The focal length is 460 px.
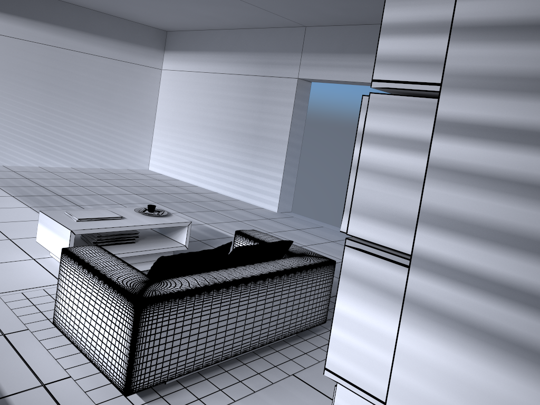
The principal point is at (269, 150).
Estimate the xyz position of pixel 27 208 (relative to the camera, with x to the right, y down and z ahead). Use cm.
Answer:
(-293, 70, 560)

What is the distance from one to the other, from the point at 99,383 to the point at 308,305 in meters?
1.41

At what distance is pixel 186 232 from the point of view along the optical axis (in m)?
4.56

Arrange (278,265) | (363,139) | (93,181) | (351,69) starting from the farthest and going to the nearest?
(93,181) → (351,69) → (278,265) → (363,139)

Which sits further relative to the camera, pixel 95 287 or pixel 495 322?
pixel 95 287

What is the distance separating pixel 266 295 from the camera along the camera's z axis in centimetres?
287

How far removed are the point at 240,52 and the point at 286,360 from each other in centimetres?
638

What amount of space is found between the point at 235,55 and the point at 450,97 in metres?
7.84

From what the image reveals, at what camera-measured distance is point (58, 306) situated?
2.77 meters

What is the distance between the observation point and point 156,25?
9.49 metres

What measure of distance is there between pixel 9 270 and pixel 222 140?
525 cm

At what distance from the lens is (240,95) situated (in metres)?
8.41

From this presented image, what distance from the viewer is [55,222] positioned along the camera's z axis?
3.89m

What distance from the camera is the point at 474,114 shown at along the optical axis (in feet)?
3.04

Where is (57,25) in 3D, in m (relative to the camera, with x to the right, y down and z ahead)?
(-3.86, -2.28, 8.43)

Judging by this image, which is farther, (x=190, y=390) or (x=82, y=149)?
(x=82, y=149)

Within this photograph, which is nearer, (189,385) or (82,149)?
(189,385)

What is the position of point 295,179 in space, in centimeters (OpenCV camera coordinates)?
(42, 49, 786)

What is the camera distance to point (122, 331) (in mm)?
2278

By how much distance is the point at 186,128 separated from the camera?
9.44 meters

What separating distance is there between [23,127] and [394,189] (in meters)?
8.51

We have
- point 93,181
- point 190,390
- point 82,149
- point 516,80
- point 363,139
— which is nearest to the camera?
point 516,80

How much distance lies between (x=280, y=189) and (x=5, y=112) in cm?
494
